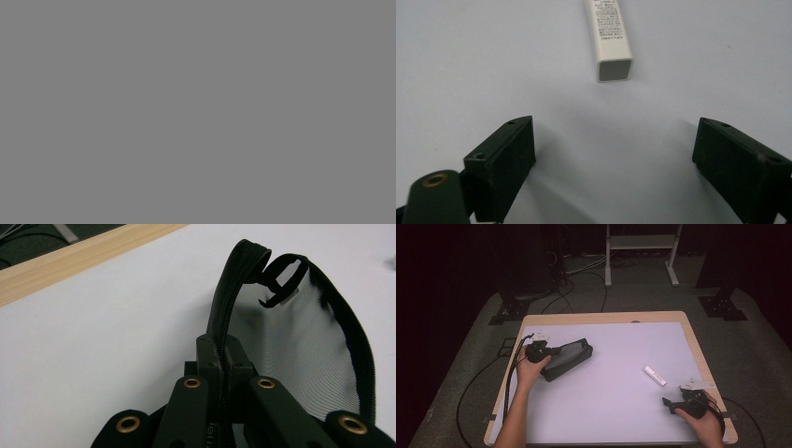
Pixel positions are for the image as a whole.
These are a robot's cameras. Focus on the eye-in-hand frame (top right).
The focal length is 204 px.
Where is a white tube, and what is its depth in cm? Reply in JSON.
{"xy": [608, 35], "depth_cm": 11.2}
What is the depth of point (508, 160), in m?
0.07
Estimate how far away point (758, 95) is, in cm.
11.8
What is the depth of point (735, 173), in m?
0.07
